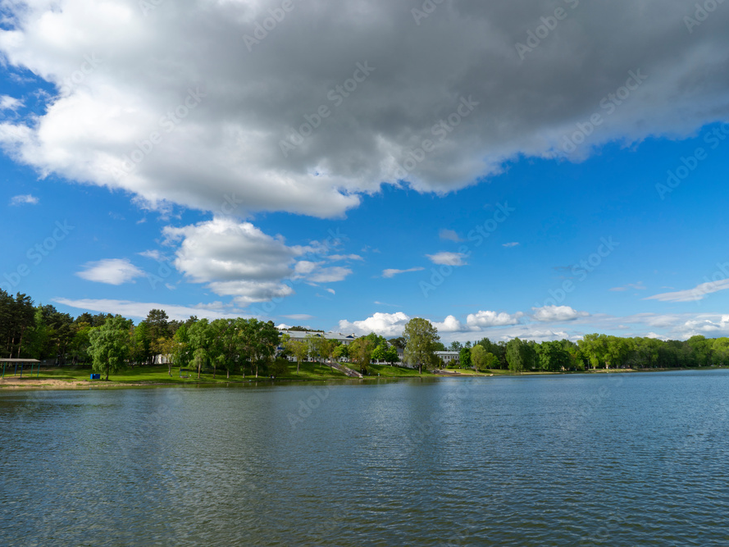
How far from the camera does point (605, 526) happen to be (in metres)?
19.7

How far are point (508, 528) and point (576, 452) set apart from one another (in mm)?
17582

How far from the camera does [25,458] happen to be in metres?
33.3

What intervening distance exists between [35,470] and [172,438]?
11.9 meters

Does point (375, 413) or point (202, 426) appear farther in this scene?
point (375, 413)

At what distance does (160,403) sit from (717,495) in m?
72.9

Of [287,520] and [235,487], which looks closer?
[287,520]

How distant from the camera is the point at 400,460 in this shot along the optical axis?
32.4 m

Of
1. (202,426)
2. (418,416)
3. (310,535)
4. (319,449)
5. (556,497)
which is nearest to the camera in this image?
(310,535)

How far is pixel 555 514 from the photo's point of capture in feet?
69.5

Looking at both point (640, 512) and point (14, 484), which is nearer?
point (640, 512)

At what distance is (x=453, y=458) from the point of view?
32.5m

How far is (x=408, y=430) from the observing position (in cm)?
4488

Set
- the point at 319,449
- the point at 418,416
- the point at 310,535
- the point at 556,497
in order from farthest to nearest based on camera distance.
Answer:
the point at 418,416 > the point at 319,449 > the point at 556,497 > the point at 310,535

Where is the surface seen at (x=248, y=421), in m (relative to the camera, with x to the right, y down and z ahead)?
(-14.31, 18.56, 51.43)

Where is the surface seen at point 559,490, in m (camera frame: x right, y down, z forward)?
(11.93, 13.32, 24.79)

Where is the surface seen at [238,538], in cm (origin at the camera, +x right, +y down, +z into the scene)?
(-582, 1232, 1912)

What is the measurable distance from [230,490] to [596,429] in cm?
3754

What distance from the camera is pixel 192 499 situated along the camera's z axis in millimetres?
24250

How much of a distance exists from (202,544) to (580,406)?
61190 mm

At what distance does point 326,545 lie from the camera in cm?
1826

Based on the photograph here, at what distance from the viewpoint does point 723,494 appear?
23.6m

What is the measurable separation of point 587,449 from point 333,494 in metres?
22.8
